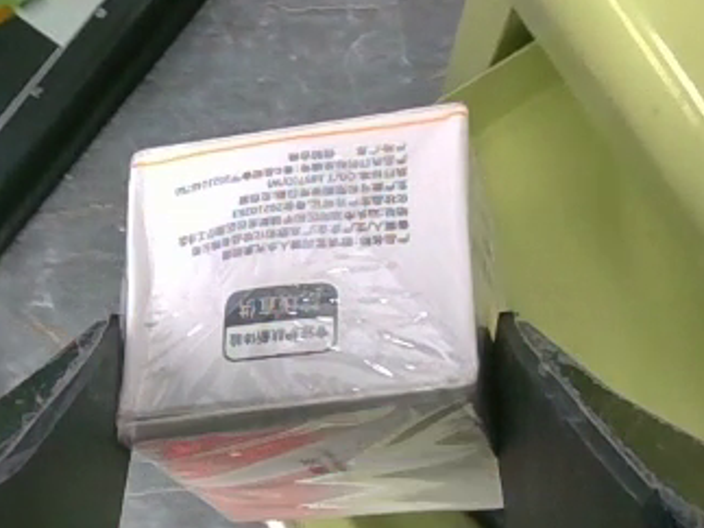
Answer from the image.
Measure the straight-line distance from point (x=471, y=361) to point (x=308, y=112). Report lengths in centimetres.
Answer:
24.6 centimetres.
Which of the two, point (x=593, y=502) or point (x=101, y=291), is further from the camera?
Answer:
Point (x=101, y=291).
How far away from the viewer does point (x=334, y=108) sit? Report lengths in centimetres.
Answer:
35.8 centimetres.
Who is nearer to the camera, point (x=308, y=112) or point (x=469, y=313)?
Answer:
Point (x=469, y=313).
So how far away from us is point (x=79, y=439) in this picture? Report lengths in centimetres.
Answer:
10.6 centimetres.
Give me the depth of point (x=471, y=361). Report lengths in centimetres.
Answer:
12.4 centimetres.
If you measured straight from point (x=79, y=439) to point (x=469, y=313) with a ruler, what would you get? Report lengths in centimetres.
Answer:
5.2 centimetres.
